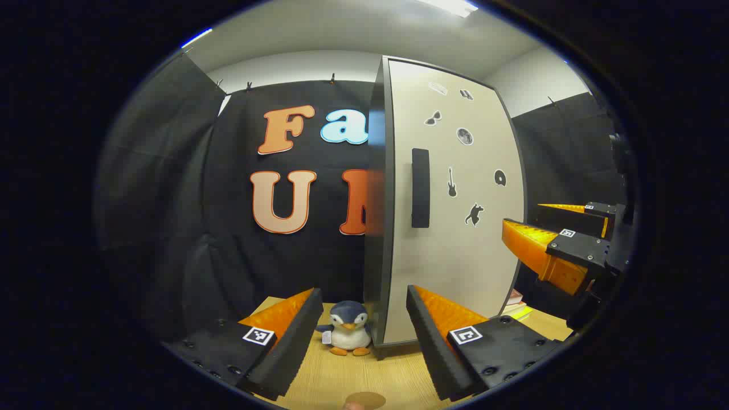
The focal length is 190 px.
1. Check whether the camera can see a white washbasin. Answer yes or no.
no
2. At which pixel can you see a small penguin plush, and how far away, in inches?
<348, 336>, 15.7 inches
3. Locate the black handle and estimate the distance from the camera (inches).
<420, 187>, 11.2 inches
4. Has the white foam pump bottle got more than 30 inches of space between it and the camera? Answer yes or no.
There isn't a white foam pump bottle in this view.
